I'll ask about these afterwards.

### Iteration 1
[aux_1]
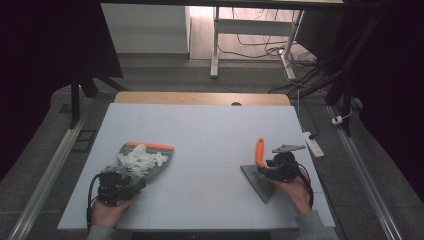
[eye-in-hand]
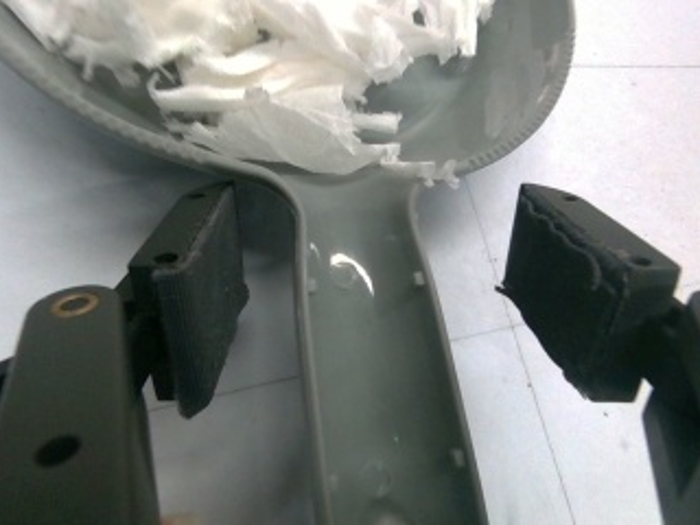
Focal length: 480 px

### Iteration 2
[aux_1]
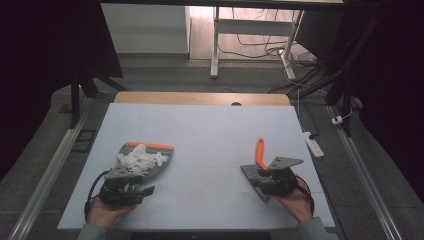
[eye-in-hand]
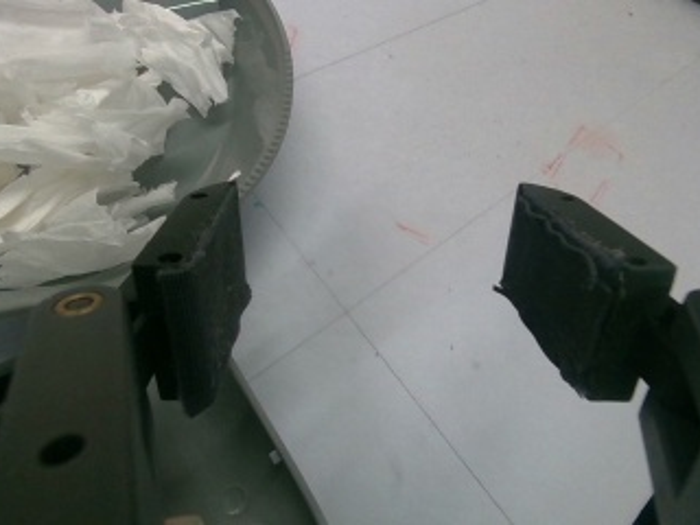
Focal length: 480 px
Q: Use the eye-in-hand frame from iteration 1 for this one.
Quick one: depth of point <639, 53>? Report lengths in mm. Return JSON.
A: {"estimate_mm": 201}
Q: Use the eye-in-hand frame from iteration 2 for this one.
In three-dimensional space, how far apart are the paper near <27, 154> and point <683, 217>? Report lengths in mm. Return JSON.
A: {"estimate_mm": 250}
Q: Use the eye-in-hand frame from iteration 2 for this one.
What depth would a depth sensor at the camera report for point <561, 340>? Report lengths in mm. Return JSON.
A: {"estimate_mm": 89}
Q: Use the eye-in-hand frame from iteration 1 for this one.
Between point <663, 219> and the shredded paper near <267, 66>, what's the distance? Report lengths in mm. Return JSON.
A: {"estimate_mm": 155}
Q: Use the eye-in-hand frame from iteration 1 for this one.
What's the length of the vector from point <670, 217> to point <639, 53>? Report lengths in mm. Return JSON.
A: {"estimate_mm": 77}
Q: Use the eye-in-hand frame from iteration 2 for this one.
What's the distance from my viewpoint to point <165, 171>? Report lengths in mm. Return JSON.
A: {"estimate_mm": 160}
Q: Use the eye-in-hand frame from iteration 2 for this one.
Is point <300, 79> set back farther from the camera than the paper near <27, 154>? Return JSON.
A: {"estimate": true}
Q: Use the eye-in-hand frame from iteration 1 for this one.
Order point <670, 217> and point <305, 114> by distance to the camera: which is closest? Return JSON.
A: {"estimate": "point <305, 114>"}
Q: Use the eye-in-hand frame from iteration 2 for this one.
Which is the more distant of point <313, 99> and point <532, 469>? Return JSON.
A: {"estimate": "point <313, 99>"}
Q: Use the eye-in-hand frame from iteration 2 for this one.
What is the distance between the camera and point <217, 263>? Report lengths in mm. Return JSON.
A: {"estimate_mm": 87}
